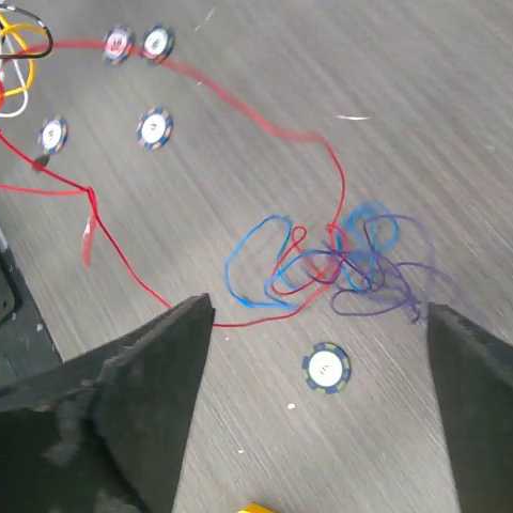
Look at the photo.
### left or right of the jaws: the small round chip at (158, 42)
Format: JSON
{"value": "left"}

### Going 10 centimeters along the direction the fingers point: short of the small round chip at (158, 42) still? Format: JSON
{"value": true}

### To get my fingers lined up with the poker chip at (325, 363), which way and how far do I move sideways, in centimeters? Format: JSON Positive means right.
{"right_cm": 0.2}

### What's the remaining forward stroke to the poker chip at (325, 363), in centimeters? Format: JSON
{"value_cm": 8.6}

